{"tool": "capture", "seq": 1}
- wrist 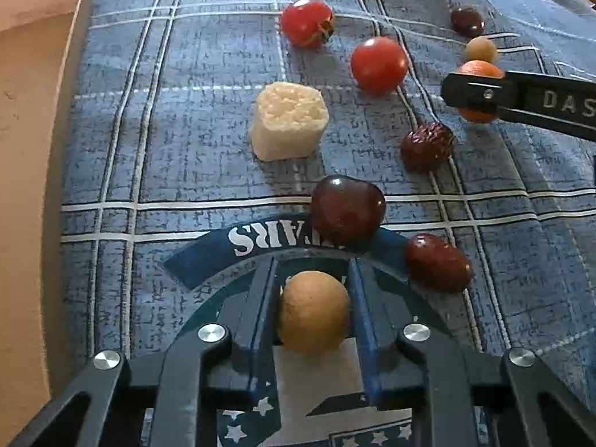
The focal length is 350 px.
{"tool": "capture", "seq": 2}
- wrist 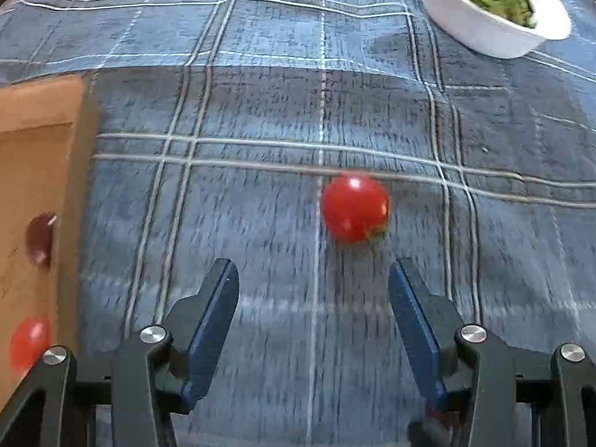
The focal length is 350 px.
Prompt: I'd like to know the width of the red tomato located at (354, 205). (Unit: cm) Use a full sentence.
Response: A grasp on the red tomato located at (354, 205) requires a jaw opening of about 3.2 cm.

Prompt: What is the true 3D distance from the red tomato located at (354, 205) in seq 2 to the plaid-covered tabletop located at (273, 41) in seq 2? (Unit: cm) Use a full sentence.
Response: The straight-line distance between the red tomato located at (354, 205) in seq 2 and the plaid-covered tabletop located at (273, 41) in seq 2 is 13.9 cm.

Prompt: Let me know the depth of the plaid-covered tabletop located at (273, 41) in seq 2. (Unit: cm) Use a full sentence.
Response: The plaid-covered tabletop located at (273, 41) in seq 2 lies at roughly 23.2 cm from the camera.

